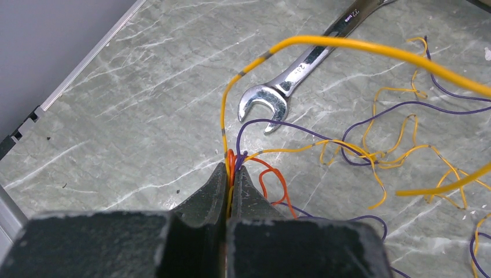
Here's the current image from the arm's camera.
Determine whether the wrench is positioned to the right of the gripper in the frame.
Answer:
yes
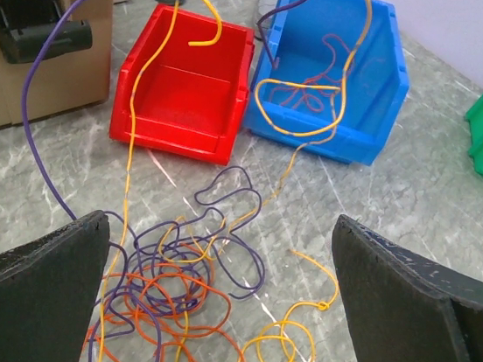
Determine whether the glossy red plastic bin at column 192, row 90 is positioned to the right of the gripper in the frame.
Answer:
no
